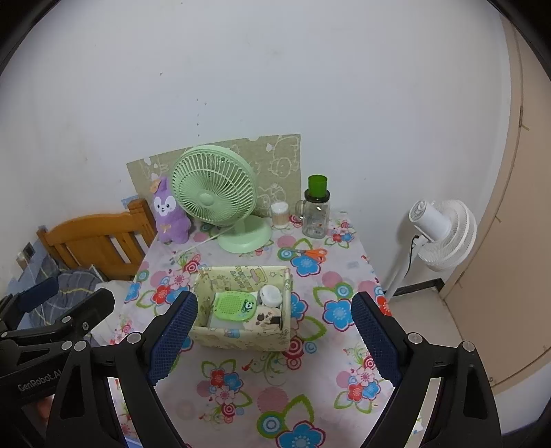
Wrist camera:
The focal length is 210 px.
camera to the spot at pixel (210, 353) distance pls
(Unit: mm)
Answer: 392mm
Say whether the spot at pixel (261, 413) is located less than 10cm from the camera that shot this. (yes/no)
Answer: No
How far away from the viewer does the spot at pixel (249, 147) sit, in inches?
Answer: 23.8in
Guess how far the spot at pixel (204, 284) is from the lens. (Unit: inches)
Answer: 17.9in
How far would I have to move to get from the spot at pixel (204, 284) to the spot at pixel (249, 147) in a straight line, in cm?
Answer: 41.5cm
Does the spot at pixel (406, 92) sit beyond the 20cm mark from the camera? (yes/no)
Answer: Yes
